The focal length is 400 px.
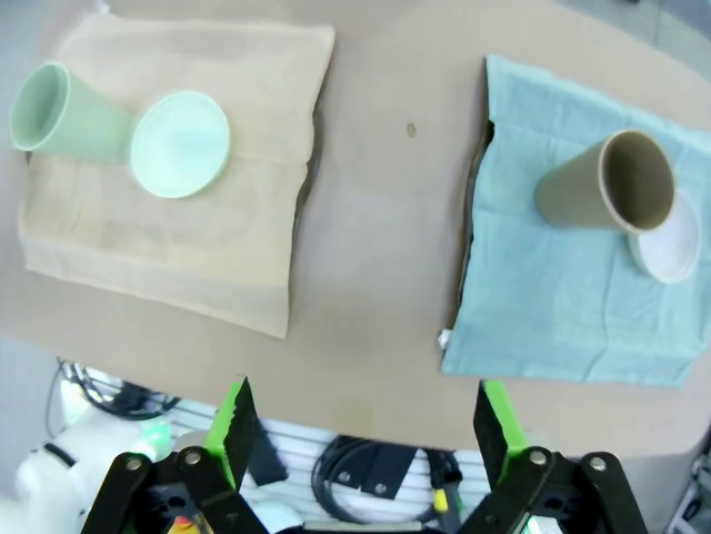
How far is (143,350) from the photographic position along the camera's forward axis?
1.480 ft

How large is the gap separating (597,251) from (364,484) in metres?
0.486

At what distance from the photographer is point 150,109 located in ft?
1.288

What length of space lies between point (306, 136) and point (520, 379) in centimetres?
37.1

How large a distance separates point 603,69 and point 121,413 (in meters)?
0.878

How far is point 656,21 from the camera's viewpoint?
1.181 metres

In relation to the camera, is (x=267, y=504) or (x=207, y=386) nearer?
(x=207, y=386)

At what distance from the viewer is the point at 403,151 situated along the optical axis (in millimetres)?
425

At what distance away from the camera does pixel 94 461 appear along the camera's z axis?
47.3cm

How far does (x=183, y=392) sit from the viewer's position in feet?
1.491

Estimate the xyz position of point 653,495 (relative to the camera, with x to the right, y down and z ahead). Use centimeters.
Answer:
(149.6, 110.0, 141.7)

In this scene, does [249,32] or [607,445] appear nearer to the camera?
[249,32]

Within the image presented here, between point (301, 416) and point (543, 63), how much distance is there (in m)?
0.518

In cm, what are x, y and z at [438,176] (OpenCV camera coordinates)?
(8.9, -11.0, 42.7)

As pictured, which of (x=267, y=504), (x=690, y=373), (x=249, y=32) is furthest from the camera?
(x=267, y=504)

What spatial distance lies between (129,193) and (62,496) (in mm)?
407

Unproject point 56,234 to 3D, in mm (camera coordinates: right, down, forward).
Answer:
(-387, -55, 417)

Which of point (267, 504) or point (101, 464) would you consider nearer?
point (101, 464)

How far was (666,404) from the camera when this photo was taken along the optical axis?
0.447 meters

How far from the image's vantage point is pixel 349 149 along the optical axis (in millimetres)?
426

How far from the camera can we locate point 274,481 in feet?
1.955

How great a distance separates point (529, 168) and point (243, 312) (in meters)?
0.361

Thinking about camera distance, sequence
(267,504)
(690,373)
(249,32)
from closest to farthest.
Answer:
(249,32), (690,373), (267,504)
